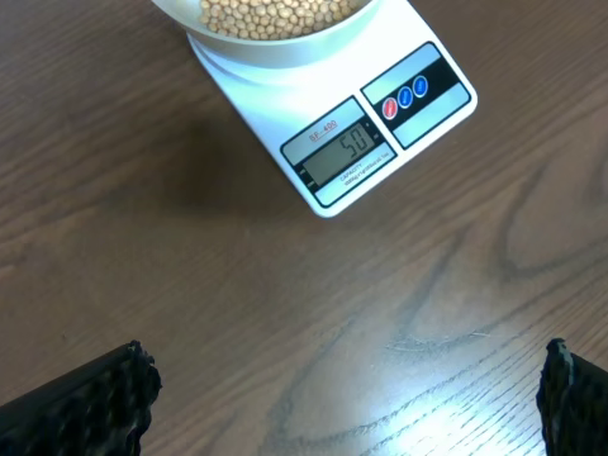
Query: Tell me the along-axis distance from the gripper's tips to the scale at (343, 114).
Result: 23.3 centimeters
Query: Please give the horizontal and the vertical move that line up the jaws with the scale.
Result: 0.6 centimeters to the left, then 1.5 centimeters up
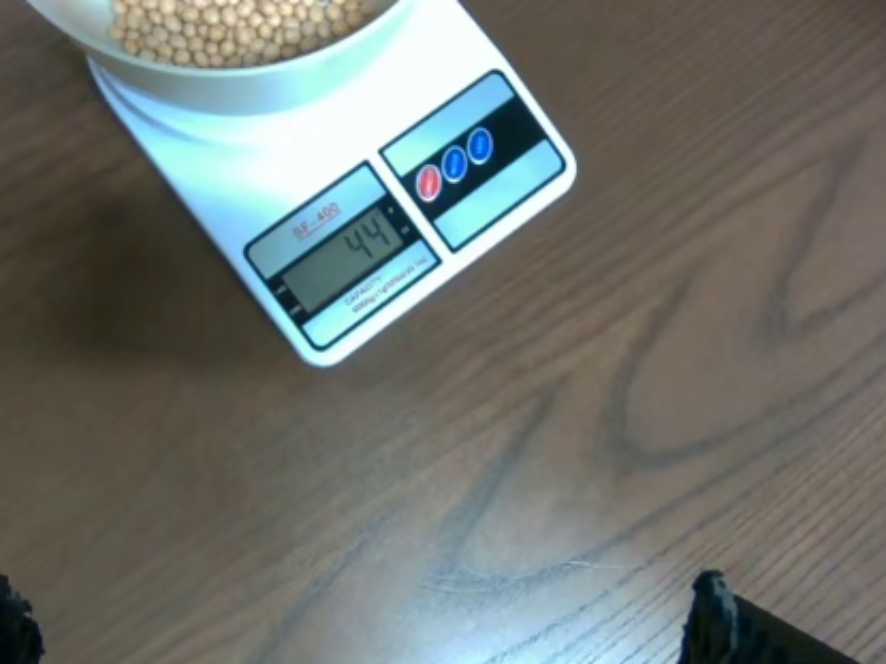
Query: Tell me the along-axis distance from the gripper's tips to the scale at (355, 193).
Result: 23.3 centimeters
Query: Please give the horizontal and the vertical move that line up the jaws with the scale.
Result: 0.4 centimeters to the left, then 1.5 centimeters up
